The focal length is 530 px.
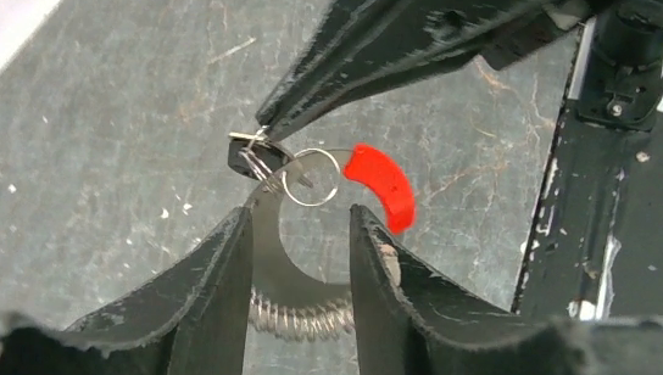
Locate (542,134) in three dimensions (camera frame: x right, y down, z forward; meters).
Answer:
(0.214, -0.054, 0.541)

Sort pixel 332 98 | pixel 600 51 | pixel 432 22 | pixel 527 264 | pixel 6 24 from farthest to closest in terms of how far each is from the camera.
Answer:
1. pixel 6 24
2. pixel 600 51
3. pixel 527 264
4. pixel 332 98
5. pixel 432 22

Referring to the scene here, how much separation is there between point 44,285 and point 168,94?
255 mm

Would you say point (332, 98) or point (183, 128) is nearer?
point (332, 98)

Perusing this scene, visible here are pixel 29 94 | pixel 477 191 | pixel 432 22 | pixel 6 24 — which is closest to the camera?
pixel 432 22

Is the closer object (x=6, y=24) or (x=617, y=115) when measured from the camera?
(x=617, y=115)

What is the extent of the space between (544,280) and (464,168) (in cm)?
12.8

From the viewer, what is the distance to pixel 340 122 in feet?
1.899

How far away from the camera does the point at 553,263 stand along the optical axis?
478 mm

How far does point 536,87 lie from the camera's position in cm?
56.9

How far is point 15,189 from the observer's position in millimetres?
592

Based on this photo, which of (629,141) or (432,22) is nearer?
(432,22)

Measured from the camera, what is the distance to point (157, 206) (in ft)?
1.828

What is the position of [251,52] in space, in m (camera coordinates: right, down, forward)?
(-0.100, -0.169, 0.646)

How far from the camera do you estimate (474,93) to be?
1.887 ft

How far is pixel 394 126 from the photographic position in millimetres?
568

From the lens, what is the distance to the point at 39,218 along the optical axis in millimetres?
569

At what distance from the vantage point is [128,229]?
54.9 cm

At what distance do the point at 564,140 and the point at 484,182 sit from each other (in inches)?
3.67

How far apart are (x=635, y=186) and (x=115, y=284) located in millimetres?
507

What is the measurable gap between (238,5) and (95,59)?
0.204m

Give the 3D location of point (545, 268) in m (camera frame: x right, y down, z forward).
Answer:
(0.187, 0.070, 0.477)

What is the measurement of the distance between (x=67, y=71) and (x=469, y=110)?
1.690 ft
